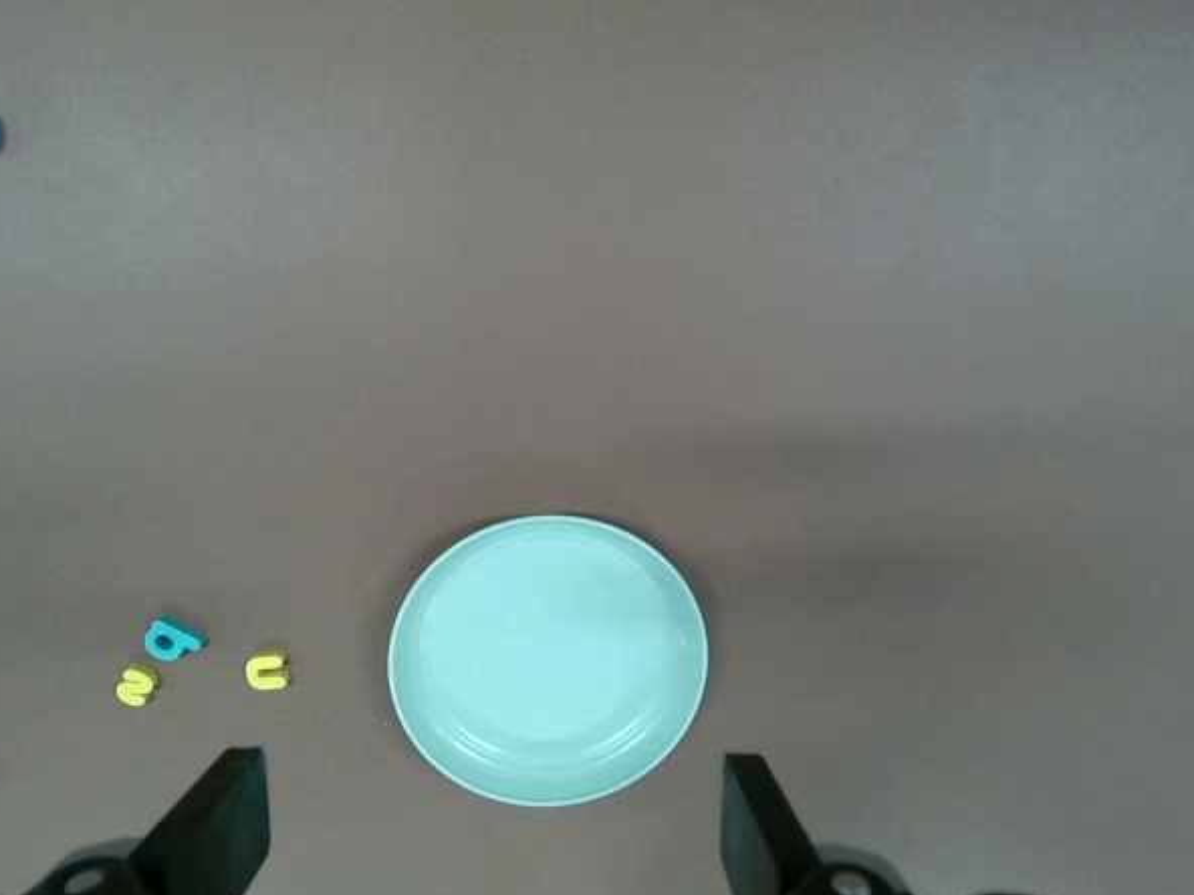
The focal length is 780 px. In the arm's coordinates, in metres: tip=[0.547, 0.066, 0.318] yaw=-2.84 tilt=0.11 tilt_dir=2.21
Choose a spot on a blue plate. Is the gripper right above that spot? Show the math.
Blue plate: pixel (551, 654)
Where the gripper would land: (511, 470)
Gap right in the image ≈ 0.024 m
Gap up in the image ≈ -0.122 m
Image right, in the arm's axes = (cos(yaw), sin(yaw)) = (cos(-2.84), sin(-2.84)) = (-0.955, -0.297)
Image up, in the arm's axes = (-sin(yaw), cos(yaw)) = (0.297, -0.955)
Move = gap right · image right + gap up · image up = 0.024 · (-0.955, -0.297) + (-0.122) · (0.297, -0.955) = (-0.059, 0.109) m
New position = tip + move = (0.547, 0.066) + (-0.059, 0.109) = (0.488, 0.175) m
Distance to move = √((-0.059)² + 0.109²) = 0.124 m
Lined up (within 0.02 m)? 0.124 ≥ 0.02, so no
